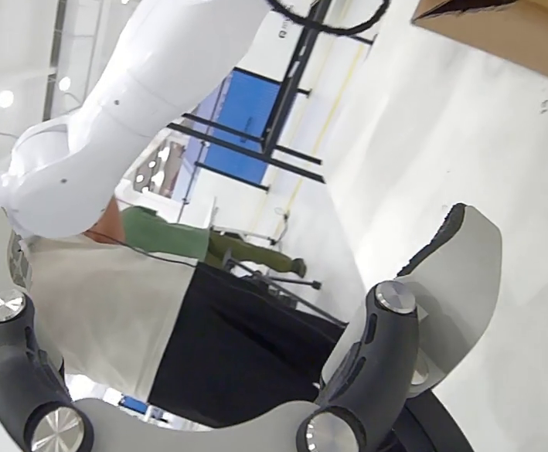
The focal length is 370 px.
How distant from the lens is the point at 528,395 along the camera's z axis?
0.15 meters

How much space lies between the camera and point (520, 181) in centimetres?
18.4

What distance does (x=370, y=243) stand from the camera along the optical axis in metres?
0.31

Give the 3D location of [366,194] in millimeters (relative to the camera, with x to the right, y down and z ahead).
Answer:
(81, -27, 350)

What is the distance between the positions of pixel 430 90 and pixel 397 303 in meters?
0.26

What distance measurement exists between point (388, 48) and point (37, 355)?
441 mm

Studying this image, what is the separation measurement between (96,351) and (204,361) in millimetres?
206

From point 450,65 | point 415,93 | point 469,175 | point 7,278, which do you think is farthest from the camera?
point 415,93

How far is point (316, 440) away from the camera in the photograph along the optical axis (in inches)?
2.37

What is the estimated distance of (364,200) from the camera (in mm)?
349

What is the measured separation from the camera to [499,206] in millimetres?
193

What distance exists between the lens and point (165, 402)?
2.316 ft

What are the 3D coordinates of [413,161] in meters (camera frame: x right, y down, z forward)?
(0.100, -0.046, 0.285)

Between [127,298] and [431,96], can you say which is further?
[127,298]

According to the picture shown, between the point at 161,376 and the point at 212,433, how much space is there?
0.71 meters

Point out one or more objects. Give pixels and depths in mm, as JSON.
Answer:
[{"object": "table", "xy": [509, 189], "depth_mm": 189}]

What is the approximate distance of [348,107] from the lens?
49.0 cm

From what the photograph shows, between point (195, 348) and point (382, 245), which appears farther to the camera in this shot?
point (195, 348)
